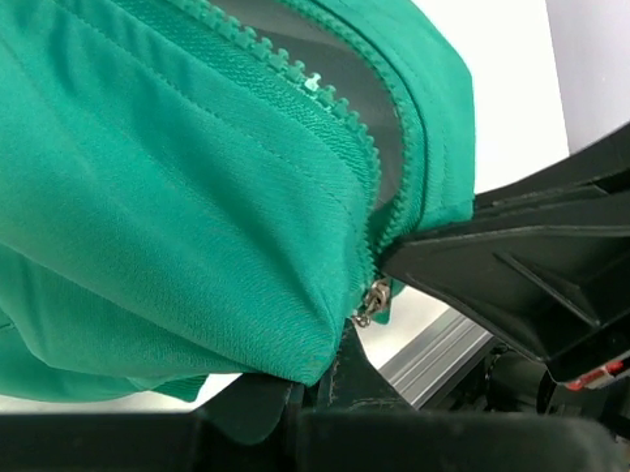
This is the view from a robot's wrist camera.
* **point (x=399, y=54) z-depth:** 12.5 cm
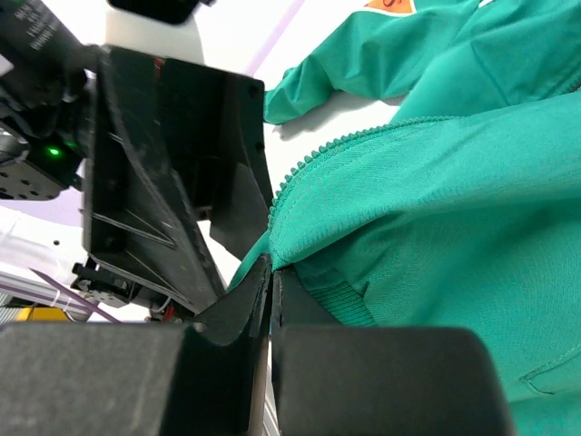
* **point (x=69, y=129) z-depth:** 23.0 cm
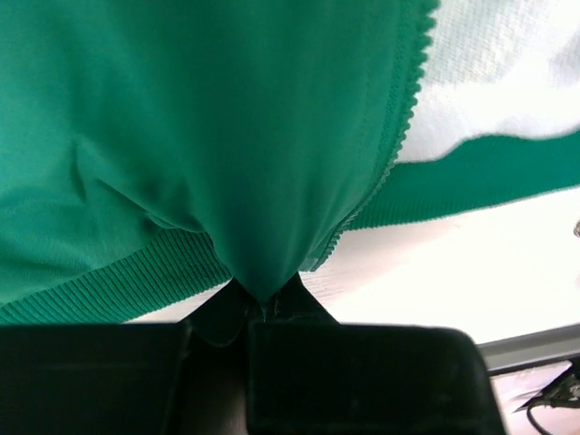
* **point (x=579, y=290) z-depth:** 21.8 cm
